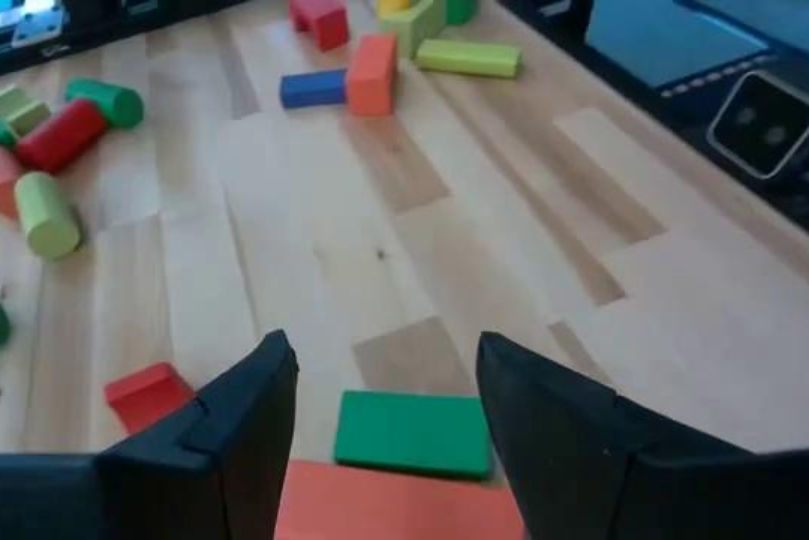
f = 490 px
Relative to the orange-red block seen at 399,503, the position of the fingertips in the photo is higher.
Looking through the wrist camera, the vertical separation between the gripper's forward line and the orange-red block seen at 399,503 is 83 mm down.
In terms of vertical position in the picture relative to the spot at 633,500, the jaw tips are further up.
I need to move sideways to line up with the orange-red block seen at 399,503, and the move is 11 mm to the right.
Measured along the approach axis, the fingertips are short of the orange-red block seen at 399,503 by 41 mm.
